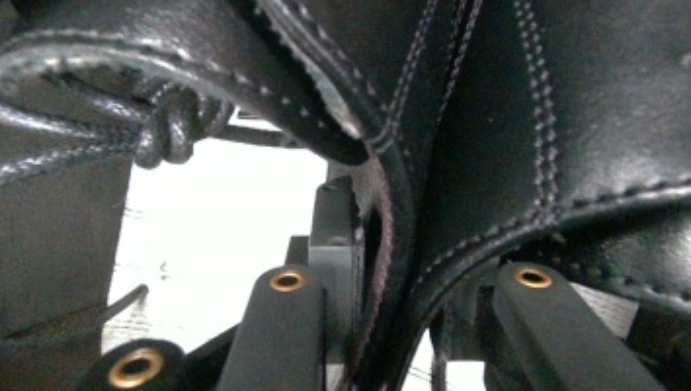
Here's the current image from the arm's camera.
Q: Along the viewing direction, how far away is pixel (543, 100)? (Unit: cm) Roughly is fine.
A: ~6 cm
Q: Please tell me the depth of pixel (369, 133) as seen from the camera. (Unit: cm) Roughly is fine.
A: ~6 cm
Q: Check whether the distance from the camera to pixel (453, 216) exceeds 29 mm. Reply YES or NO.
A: YES
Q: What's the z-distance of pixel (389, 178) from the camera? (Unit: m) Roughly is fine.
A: ~0.07 m
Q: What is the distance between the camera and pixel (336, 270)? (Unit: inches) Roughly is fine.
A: ~3 in
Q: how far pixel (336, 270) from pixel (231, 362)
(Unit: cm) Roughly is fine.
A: ~3 cm
